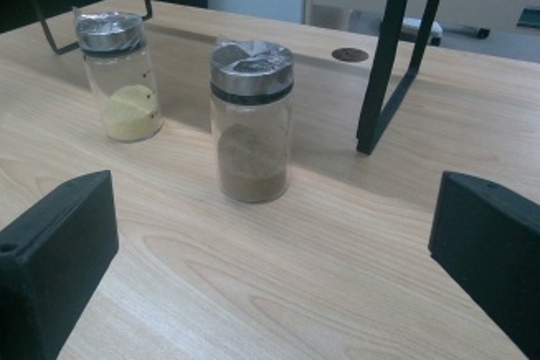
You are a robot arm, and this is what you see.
If this photo were mirrored by mistake, on which side of the yellow-spice jar at 121,75 would the brown-spice jar at 251,121 appear, right or left? left
Would panning the wrist camera slightly left bring the yellow-spice jar at 121,75 nearer the image centre? yes
